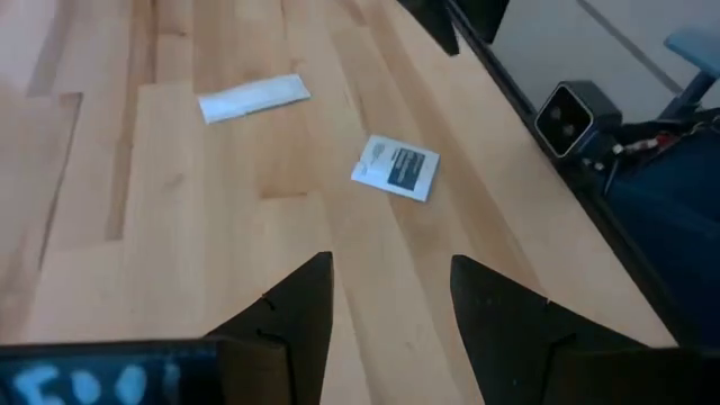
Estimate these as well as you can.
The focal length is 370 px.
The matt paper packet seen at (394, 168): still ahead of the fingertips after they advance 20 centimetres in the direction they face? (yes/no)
No.
